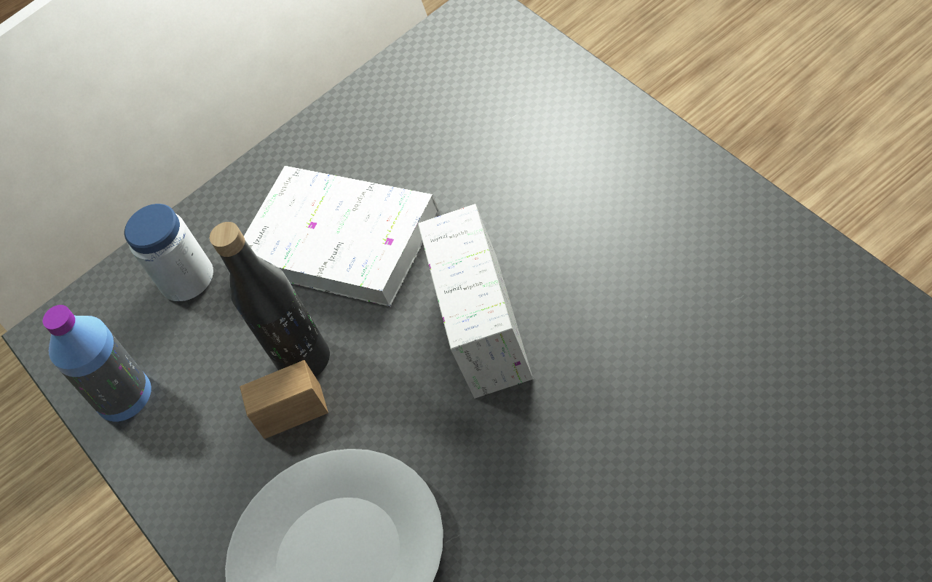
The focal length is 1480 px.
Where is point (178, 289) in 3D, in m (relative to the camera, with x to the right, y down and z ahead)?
(-0.327, -0.002, 1.682)

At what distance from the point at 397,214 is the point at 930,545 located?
2.211 feet

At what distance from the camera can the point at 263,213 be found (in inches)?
67.39

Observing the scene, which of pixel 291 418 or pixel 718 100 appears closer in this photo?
pixel 291 418

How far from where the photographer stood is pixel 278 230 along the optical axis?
5.549 ft

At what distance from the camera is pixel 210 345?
1.661 metres

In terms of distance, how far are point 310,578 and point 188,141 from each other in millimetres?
834

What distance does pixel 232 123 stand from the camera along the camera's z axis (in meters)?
2.115

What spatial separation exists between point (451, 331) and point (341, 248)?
0.787 feet

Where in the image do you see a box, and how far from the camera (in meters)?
[474, 302], 1.480 meters

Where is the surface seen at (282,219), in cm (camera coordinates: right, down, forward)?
(-21.1, -8.2, 169.9)

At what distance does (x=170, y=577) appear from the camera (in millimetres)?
2281

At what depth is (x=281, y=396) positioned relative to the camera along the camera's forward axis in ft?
5.022

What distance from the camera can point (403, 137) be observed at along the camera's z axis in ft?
5.802

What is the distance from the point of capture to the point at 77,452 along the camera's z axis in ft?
8.085

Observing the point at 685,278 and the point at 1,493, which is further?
the point at 1,493

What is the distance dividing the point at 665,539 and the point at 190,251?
0.631 metres

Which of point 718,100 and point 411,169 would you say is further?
point 718,100
